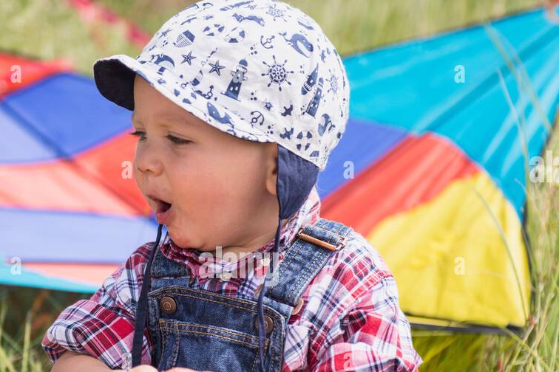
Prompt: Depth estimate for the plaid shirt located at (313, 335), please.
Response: 1.29 m.

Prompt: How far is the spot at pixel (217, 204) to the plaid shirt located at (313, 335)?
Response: 0.12 m.

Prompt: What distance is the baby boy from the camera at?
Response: 1.30 m.

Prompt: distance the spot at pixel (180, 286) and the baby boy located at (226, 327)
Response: 0.05 m.

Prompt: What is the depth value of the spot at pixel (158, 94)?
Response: 1.28 m.

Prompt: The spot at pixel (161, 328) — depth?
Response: 1.32 m.

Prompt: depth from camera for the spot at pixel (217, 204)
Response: 1.28 m.

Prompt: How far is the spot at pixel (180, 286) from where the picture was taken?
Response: 1.32 m.

